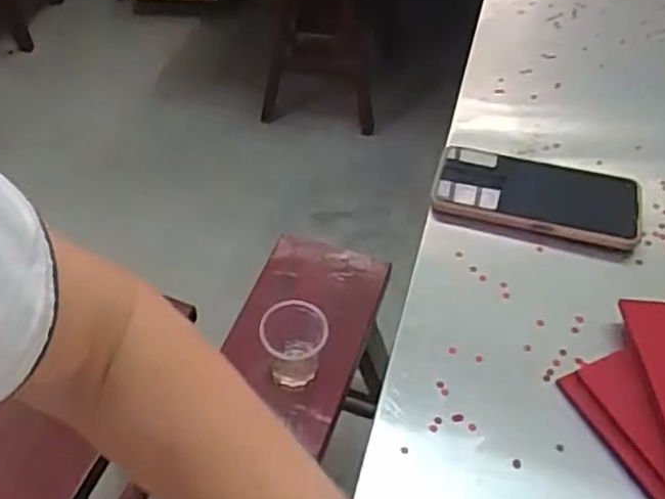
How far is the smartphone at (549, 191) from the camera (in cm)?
59.7
